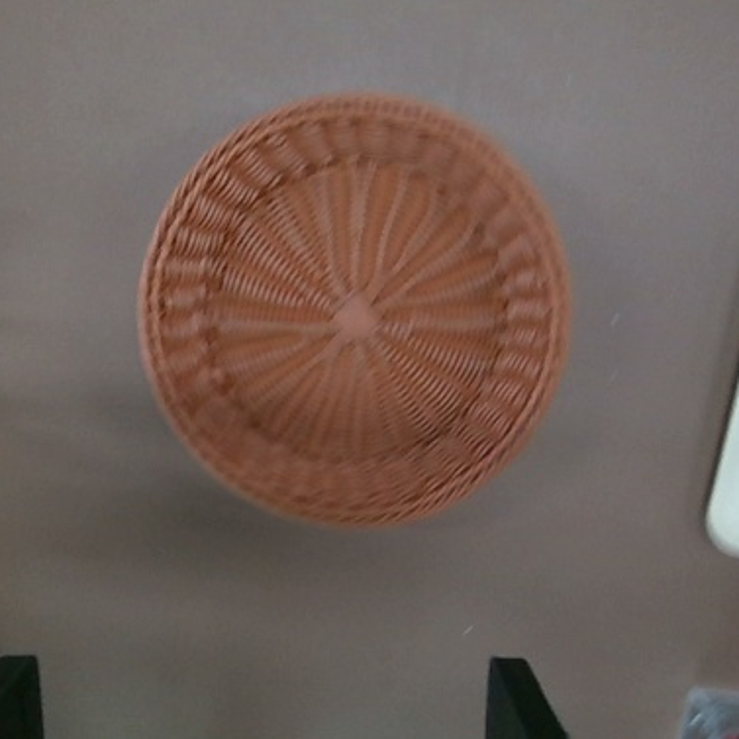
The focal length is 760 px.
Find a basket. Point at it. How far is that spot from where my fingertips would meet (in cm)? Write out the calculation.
Where the fingertips would meet: pixel (270, 669), depth: about 16.3 cm
Basket: pixel (353, 296), depth: about 55.8 cm
Forward = object depth - fingertip depth = 55.8 - 16.3 = 39.5 cm
Right of the fingertips: about 3.2 cm
Down from the fingertips: about -14.7 cm
Straight-line distance = sqrt(forward^2 + right^2 + down^2) = sqrt(39.5^2 + 3.2^2 + (-14.7)^2) = 42.3 cm
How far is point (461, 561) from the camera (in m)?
0.61
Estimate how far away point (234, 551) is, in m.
0.62
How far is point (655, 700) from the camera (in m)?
0.64
